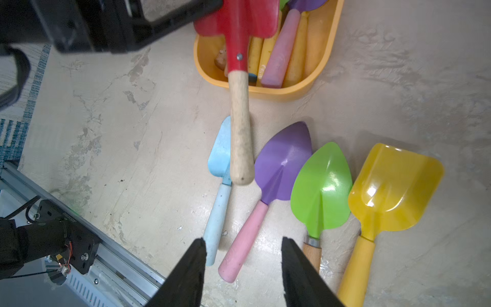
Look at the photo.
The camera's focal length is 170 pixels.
fingers to the light blue shovel at pixel column 219, row 160 forward along the tool axis:
17.3 centimeters.
the light blue shovel at pixel column 219, row 160 lateral side relative to the gripper:
Left.
the green shovel at pixel column 323, row 184 side relative to gripper (left/right):
Right.
distance from fingertips to the purple shovel at pixel column 285, row 154:
16.4 centimeters.
the green shovel at pixel column 323, row 184 depth estimate:
22.5 centimeters.
sideways alignment to the yellow shovel at pixel column 398, row 180:
Right: 17.3 centimeters.
forward distance from the fingertips along the tool axis to the yellow shovel at pixel column 398, row 180:
9.8 centimeters.
